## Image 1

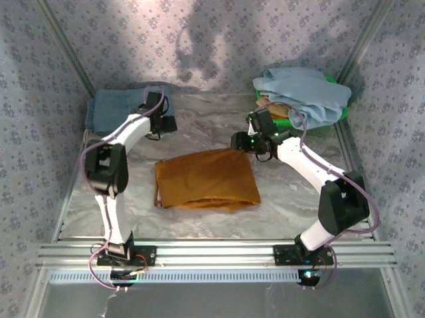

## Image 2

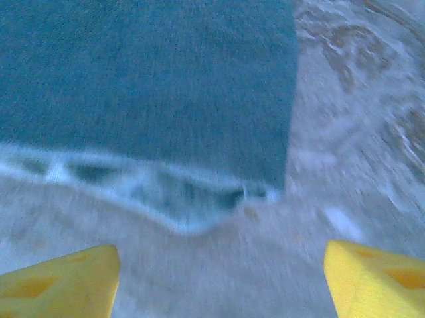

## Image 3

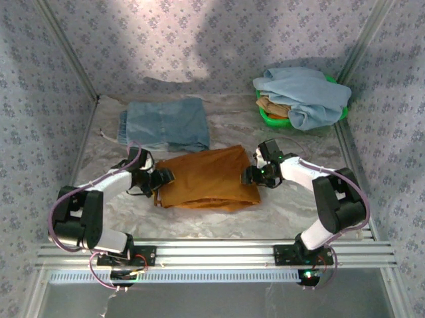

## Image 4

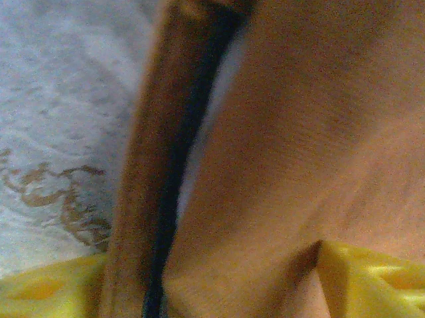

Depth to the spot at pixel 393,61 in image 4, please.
Approx. 80 mm
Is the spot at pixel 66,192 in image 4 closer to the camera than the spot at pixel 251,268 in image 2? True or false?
True
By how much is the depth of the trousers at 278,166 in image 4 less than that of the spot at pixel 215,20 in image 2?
60 mm
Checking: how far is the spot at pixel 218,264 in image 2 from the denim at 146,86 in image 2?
Approx. 115 mm
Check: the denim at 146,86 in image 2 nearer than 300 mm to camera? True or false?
True
